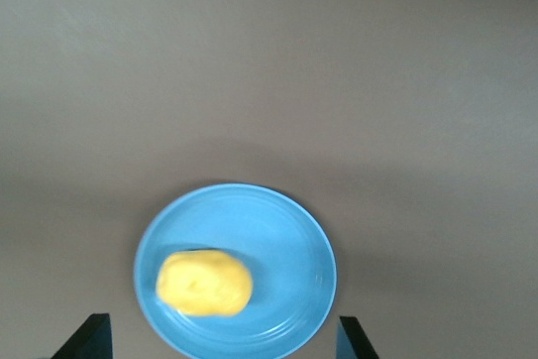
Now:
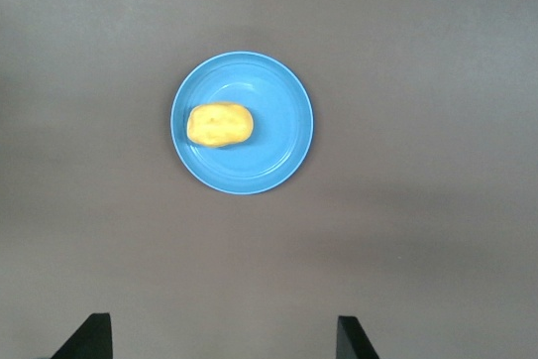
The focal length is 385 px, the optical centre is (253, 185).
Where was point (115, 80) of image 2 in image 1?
[62, 203]
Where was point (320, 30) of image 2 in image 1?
[354, 156]
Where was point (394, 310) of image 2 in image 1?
out of view
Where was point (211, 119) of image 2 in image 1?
[192, 284]
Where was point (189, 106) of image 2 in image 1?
[165, 245]
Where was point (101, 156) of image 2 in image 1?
[38, 300]
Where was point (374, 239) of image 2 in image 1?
out of view
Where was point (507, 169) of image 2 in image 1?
out of view
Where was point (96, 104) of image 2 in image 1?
[34, 233]
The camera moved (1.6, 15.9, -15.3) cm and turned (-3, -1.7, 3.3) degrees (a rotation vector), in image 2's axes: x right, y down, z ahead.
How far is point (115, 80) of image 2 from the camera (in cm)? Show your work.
In image 1: (62, 203)
Lens distortion: small
Without the rotation = (62, 203) rotated by (3, 1.7, -3.3) degrees = (77, 193)
Parallax in y = 193 - 80 = 113 px
Pixels from centre = 193 - 185 = 8 px
Depth = (focal length * move down - pixels from centre * move ahead) / parallax = (385 * 15.9 - 8 * (-15.3)) / 113 = (6121.5 - (-122.4)) / 113 = 6243.9 / 113 = 55.3 cm
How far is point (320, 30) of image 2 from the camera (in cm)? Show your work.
In image 1: (354, 156)
Lens distortion: small
Without the rotation = (354, 156) rotated by (3, 1.7, -3.3) degrees = (364, 129)
Parallax in y = 129 - 30 = 99 px
Pixels from centre = 129 - 185 = -56 px
Depth = (focal length * move down - pixels from centre * move ahead) / parallax = (385 * 15.9 - (-56) * (-15.3)) / 99 = (6121.5 - 856.8) / 99 = 5264.7 / 99 = 53.2 cm
